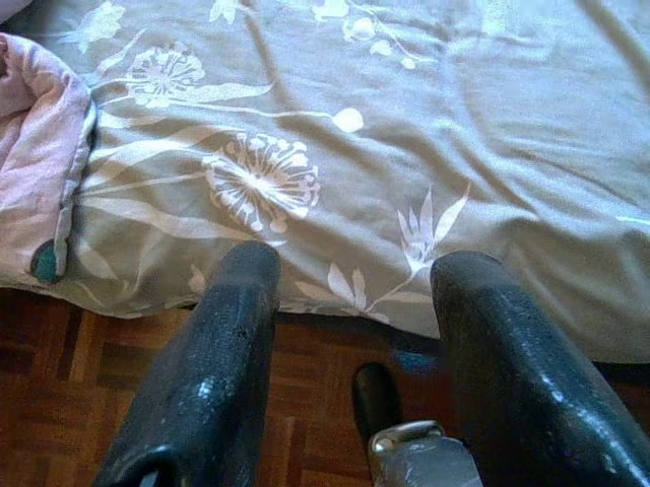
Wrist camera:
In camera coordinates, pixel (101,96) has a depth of 31.6 cm.
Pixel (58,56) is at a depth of 32.5 cm.
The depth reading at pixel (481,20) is 31.2 cm.
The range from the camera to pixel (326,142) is 29.7 cm.
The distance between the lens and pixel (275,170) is 29.6 cm.
